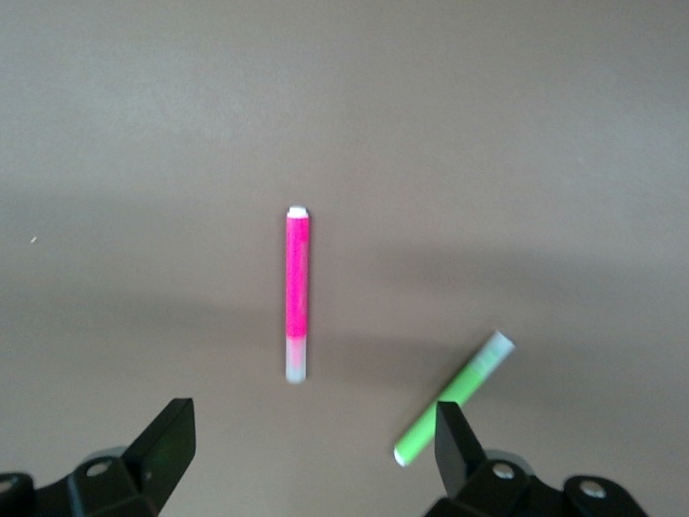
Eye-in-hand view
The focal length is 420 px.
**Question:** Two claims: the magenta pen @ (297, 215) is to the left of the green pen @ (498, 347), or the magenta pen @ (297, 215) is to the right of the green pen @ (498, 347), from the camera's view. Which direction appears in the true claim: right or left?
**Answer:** left

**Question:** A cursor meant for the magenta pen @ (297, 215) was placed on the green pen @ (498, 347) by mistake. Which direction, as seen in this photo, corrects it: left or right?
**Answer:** left

